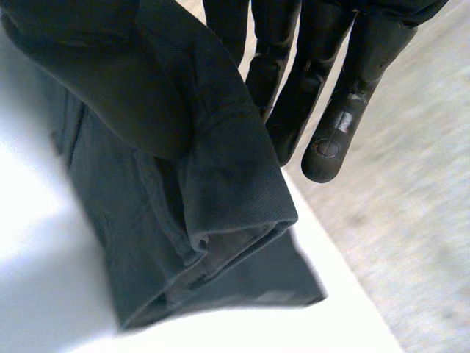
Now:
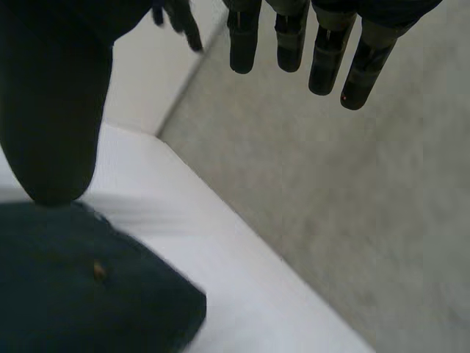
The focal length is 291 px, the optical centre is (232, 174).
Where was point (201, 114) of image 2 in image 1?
out of view
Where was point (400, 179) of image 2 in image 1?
[445, 96]
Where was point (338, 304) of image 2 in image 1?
[324, 218]
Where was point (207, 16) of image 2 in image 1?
out of view
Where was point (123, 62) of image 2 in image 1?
out of view
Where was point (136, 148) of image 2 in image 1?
out of view
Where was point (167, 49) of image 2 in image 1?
out of view
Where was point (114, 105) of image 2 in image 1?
out of view
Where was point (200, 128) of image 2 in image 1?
out of view
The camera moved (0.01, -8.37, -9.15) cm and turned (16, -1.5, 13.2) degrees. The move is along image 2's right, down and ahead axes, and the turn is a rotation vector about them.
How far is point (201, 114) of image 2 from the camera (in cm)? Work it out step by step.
In image 1: out of view, so can't triangulate
Estimated depth ≈ 90.9 cm
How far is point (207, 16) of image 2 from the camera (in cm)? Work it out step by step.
In image 1: out of view, so can't triangulate
Estimated depth ≈ 86.8 cm
